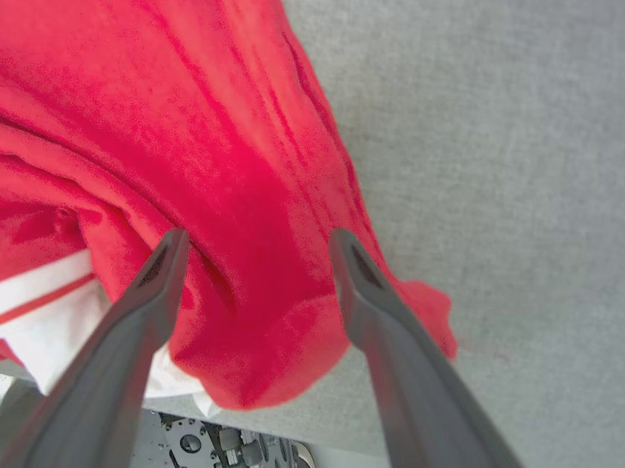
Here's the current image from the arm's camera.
Between pixel [176, 71] and the bunched red cloth located at [41, 104], how far is it? I need it in inches.
About 2.2 inches

Quick one: depth of the bunched red cloth located at [41, 104]? I need it in inches.
About 4.9 inches

Can you tell how far pixel [222, 312] is from the camera? I need it in inches.
About 5.9 inches

